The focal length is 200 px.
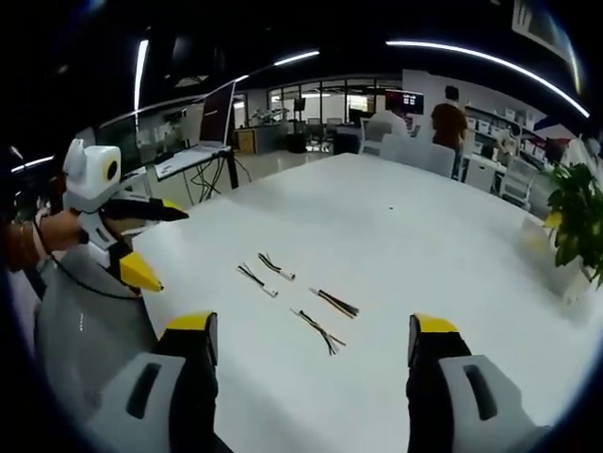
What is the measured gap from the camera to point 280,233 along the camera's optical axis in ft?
1.398

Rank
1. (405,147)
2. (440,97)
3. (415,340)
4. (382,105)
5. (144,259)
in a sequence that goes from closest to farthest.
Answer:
(415,340) → (144,259) → (405,147) → (440,97) → (382,105)

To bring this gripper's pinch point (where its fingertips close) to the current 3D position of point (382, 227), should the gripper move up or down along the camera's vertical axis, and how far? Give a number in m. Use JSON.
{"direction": "up", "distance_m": 0.060}

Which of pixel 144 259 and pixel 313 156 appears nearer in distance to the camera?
pixel 144 259

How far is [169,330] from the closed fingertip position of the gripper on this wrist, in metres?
0.099

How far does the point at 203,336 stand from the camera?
7.5 cm

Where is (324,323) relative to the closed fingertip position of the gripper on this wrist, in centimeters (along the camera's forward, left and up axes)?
(11.7, -1.0, -6.9)

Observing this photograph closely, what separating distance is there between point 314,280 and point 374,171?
2.276 ft

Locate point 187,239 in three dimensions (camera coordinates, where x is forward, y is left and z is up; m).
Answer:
(0.412, 0.288, -0.022)

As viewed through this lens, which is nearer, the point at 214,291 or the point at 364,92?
the point at 214,291

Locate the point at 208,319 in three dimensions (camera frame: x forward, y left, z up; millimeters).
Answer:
(91, 54, -49)

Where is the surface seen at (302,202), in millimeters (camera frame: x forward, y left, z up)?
(556, 15, 78)

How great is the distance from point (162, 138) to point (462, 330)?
20.808ft

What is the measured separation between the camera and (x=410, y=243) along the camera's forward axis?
15.08 inches

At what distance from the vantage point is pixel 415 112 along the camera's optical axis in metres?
3.267

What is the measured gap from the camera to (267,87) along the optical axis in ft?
17.248

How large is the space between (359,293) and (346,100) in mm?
6043

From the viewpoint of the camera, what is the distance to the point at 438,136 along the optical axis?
2189 mm

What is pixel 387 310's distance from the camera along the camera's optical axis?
0.833 ft

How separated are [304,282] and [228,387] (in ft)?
0.644

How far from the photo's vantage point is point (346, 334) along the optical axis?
22.8 centimetres

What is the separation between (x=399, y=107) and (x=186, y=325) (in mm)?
4512

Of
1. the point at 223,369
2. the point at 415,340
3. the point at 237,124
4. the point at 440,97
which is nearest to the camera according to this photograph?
the point at 415,340

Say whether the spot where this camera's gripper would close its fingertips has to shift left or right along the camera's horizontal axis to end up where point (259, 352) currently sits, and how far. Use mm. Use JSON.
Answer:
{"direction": "left", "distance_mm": 72}

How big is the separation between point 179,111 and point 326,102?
4.423 m

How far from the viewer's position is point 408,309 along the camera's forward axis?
0.251m
